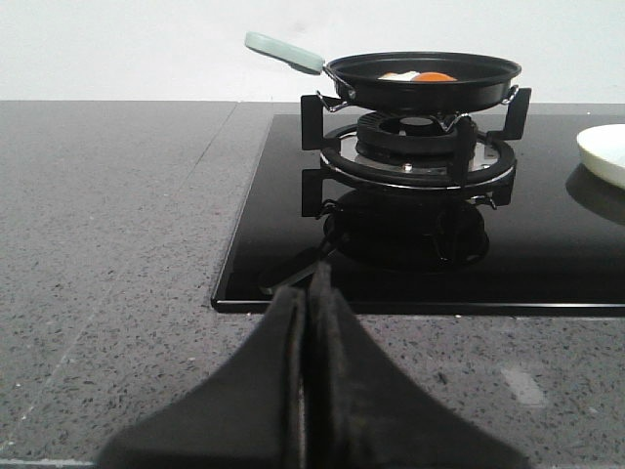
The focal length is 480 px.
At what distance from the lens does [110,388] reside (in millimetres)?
202

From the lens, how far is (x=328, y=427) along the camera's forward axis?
7.5 centimetres

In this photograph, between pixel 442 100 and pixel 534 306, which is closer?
pixel 534 306

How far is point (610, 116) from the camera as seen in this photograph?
0.630 meters

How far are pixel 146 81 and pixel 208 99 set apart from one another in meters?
0.090

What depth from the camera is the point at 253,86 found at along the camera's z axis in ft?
2.319

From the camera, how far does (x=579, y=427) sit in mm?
185

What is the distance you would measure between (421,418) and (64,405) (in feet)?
0.589

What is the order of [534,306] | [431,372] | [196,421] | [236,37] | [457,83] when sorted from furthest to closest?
[236,37], [457,83], [534,306], [431,372], [196,421]

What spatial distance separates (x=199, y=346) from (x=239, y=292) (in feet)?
0.141

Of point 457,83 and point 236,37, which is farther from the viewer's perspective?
point 236,37

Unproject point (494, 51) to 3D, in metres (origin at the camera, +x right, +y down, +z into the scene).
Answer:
(0.257, -0.229, 0.685)

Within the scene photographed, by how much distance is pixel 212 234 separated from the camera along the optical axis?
1.080 ft

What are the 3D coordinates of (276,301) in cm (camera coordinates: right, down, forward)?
(-0.9, 2.1, 11.3)

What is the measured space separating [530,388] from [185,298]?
173mm

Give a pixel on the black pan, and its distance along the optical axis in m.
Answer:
[422,83], 0.351 m

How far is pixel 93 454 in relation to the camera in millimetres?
174

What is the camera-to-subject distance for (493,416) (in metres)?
0.190
